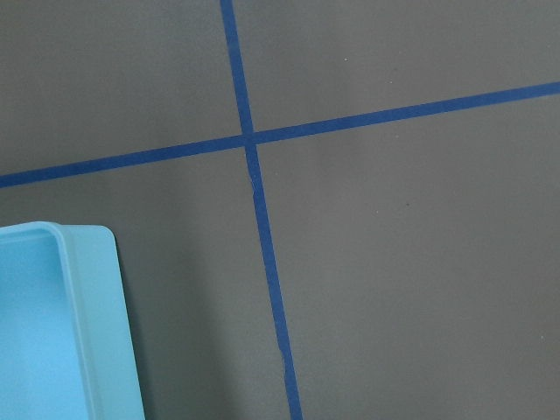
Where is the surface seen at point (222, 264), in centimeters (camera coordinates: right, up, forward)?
(-5.0, -4.9, 35.0)

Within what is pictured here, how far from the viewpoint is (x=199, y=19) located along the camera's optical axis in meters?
0.342

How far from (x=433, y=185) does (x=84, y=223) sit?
304mm

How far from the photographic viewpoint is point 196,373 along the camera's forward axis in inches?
13.88

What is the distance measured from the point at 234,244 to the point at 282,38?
182 millimetres

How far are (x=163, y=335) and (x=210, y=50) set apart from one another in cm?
24.9

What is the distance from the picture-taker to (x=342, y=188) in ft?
1.156

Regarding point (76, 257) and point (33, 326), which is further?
point (33, 326)

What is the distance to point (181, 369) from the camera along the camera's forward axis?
0.352 m

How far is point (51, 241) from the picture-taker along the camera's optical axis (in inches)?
13.41

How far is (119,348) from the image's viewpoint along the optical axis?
0.310 meters

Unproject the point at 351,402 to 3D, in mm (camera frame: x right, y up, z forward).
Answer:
(63, -173, 359)

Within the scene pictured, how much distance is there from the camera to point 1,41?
1.103 feet

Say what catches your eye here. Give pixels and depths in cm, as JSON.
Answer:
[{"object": "bin", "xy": [87, 332], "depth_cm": 26.0}]

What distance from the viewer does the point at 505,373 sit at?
364 millimetres

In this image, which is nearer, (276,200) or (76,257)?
(76,257)

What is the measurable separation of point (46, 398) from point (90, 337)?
0.453ft
